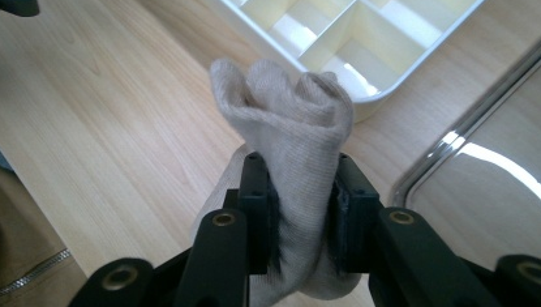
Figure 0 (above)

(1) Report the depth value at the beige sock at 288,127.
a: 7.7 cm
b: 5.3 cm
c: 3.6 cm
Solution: a
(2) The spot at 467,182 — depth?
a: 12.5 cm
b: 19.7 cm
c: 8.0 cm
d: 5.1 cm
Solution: b
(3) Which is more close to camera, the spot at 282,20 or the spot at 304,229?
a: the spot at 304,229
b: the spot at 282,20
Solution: a
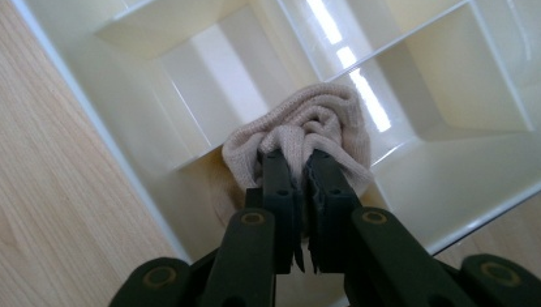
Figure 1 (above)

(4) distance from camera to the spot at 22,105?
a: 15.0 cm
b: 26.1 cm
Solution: a
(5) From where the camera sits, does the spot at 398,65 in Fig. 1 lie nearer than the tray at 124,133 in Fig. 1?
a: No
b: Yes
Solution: a
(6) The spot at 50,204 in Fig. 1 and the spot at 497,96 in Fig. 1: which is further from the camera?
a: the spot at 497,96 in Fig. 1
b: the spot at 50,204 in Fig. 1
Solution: b
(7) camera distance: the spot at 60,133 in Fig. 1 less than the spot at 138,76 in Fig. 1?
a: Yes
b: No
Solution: b
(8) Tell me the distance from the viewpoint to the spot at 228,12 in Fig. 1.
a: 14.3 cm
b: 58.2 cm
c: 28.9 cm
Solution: a
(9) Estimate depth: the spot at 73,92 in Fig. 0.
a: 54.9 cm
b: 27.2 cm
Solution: b
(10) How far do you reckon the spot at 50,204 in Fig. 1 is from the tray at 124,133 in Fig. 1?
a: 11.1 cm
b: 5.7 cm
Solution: a
